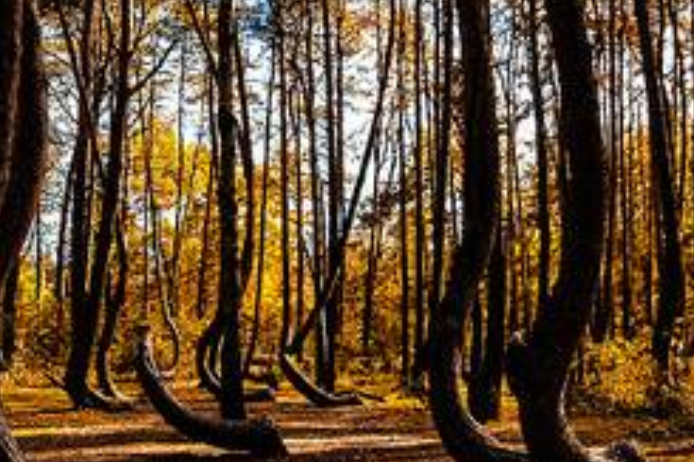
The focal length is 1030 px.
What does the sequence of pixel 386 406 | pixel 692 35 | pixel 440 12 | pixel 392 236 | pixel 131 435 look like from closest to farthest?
1. pixel 131 435
2. pixel 386 406
3. pixel 440 12
4. pixel 692 35
5. pixel 392 236

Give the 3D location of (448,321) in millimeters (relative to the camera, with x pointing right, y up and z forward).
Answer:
(773, -703, 8508)

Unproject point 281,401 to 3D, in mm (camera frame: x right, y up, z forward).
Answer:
(-1141, -2856, 17729)

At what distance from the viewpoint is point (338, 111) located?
69.5ft

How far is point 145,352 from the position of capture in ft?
33.5

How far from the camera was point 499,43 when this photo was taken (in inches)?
899

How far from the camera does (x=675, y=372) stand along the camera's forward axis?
508 inches

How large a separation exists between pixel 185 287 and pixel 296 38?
14358 millimetres

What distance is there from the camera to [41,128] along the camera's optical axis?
5.18 m

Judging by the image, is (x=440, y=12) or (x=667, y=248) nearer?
(x=667, y=248)

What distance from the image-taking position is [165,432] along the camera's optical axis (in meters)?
11.6

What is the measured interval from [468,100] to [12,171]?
4.33 m

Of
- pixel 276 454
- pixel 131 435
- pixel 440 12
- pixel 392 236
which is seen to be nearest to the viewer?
pixel 276 454

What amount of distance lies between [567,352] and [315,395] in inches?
392

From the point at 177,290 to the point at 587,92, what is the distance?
26.6m

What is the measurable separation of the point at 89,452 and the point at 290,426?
345 centimetres

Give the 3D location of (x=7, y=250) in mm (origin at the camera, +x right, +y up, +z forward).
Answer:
(-1837, -118, 5384)

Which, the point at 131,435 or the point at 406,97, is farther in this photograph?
the point at 406,97

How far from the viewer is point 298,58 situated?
23189mm

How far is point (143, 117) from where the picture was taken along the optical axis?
30.7 metres

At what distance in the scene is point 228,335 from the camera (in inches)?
383

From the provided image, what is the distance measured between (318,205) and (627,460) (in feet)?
42.5

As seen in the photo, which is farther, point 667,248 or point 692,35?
point 692,35
